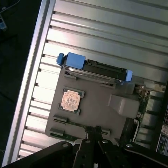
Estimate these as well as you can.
- distance camera to pixel (167, 131): 12.6 in
- pixel (137, 97) z-depth: 12.9 in
- the ram near (71, 123) observed depth: 13.2 in
- measured distance pixel (88, 29) to the ram near (71, 123): 9.7 in
- measured distance pixel (137, 97) to pixel (98, 45): 6.5 in
- distance camera to pixel (88, 29): 14.4 in
- est. distance pixel (105, 46) to pixel (167, 131): 10.0 in
